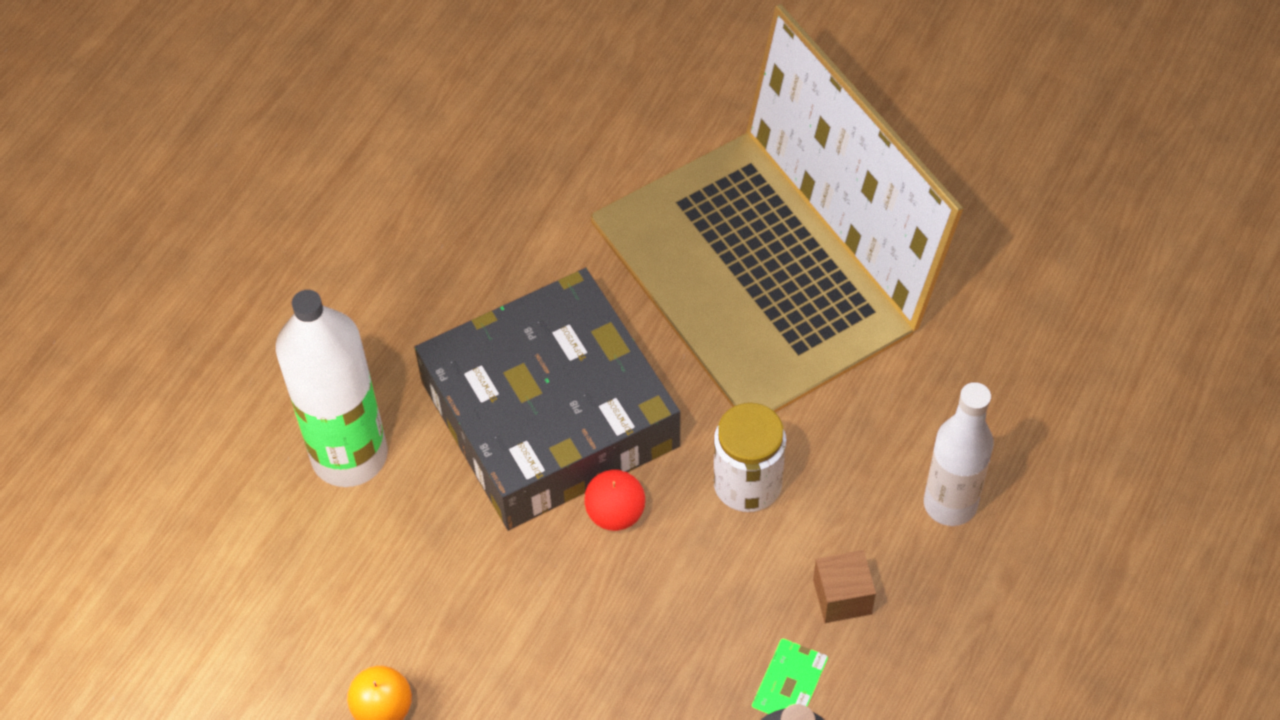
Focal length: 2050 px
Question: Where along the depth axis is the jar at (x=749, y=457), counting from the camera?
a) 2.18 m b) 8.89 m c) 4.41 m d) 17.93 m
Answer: a

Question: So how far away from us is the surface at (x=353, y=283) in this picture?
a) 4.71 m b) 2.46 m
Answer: b

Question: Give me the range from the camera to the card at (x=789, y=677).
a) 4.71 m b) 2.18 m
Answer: b

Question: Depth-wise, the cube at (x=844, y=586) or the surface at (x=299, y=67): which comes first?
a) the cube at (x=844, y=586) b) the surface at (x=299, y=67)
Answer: a

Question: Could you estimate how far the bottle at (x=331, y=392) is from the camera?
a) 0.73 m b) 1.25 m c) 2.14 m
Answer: c

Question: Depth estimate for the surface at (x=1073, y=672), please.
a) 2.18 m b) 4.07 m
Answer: a

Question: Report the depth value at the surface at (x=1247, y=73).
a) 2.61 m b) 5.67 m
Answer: a

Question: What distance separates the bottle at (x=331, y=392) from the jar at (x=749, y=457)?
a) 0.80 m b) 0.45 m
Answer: b

